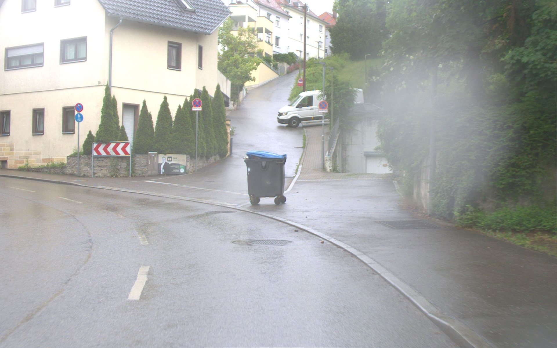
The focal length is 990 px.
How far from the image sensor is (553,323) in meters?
8.59

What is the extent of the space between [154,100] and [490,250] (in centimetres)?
2914

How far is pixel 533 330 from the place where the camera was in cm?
821

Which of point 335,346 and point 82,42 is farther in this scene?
point 82,42

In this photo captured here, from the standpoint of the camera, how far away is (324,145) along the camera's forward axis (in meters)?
54.3

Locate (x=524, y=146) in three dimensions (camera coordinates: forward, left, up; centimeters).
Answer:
(1864, -465, 45)

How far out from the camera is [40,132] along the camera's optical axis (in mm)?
47546

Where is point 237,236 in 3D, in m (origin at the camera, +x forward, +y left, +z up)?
(18.01, 0.72, -1.19)

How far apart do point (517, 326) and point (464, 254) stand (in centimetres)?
655

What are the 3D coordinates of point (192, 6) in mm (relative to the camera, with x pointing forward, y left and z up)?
(49075, 4176, 8050)

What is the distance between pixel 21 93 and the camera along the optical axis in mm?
48644

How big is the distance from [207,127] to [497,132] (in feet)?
84.9

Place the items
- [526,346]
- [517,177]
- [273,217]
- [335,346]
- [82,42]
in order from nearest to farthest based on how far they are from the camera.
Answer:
[526,346] < [335,346] < [517,177] < [273,217] < [82,42]

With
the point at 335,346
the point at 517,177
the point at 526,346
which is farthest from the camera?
the point at 517,177

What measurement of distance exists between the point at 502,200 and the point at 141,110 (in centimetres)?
2932

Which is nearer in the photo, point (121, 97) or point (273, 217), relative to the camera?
point (273, 217)

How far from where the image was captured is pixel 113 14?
146 ft

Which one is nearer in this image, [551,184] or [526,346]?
[526,346]

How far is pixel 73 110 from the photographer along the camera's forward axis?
4611cm

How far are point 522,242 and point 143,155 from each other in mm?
27773

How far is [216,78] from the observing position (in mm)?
50817

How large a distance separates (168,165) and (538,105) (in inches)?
995

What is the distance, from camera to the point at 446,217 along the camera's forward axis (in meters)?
20.4
